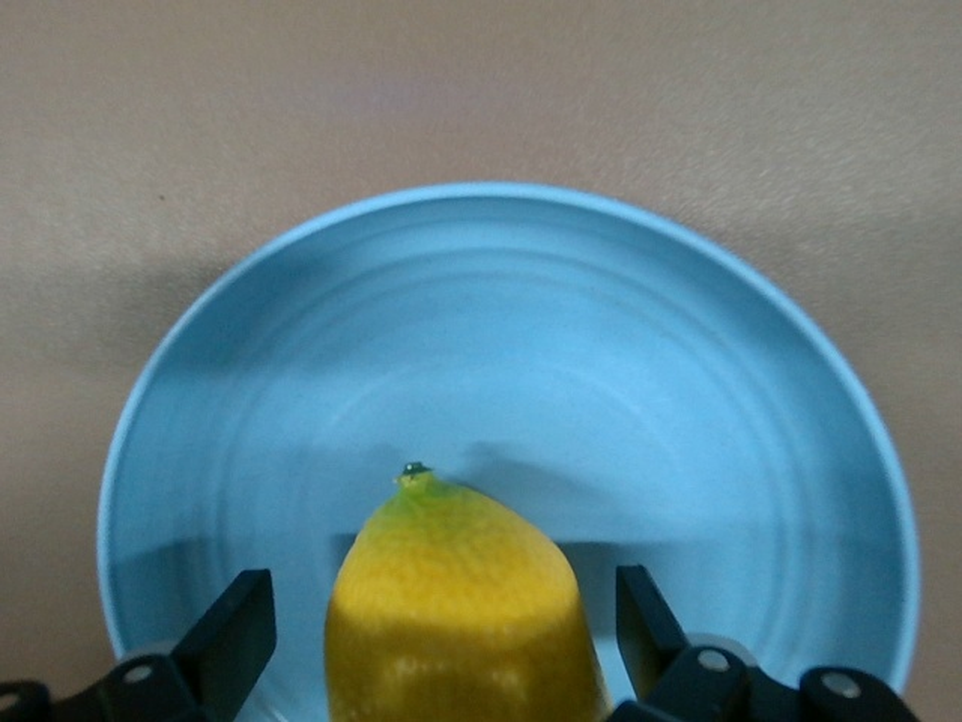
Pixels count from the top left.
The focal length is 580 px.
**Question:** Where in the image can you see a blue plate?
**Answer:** (602, 376)

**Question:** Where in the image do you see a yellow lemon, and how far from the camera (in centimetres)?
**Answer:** (451, 602), 11 cm

